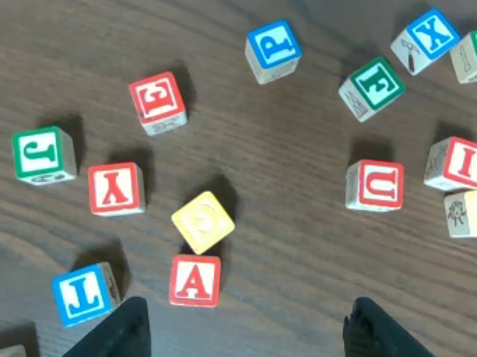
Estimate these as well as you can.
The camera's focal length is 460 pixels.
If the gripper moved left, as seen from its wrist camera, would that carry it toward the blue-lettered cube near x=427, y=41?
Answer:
no
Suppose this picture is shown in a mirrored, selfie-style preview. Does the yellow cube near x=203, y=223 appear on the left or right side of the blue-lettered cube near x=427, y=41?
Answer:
right
